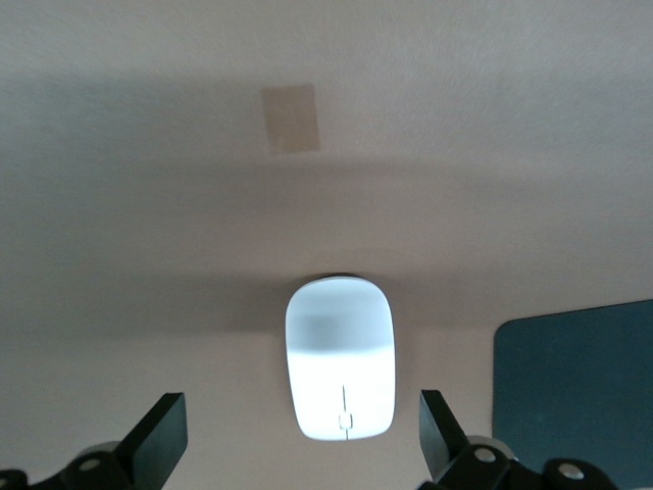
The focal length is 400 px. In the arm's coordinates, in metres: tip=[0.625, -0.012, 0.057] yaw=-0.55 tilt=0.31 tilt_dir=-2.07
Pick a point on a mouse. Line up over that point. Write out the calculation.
Mouse: at (339, 315)
Going straight down, the gripper lands at: (308, 330)
Offset right in the image ≈ 0.017 m
Offset up in the image ≈ 0.006 m
Image right, in the arm's axes = (cos(yaw), sin(yaw)) = (cos(-0.55), sin(-0.55)) = (0.853, -0.523)
Image up, in the arm's axes = (-sin(yaw), cos(yaw)) = (0.523, 0.853)
Move = offset right * image right + offset up * image up = 0.017 * (0.853, -0.523) + 0.006 * (0.523, 0.853) = (0.018, -0.004) m
Target = tip + move = (0.625, -0.012) + (0.018, -0.004) = (0.643, -0.016) m
Distance to move = sqrt(0.018^2 + (-0.004)^2) = 0.018 m
Already lined up (within 0.02 m)? 0.018 < 0.02, so yes
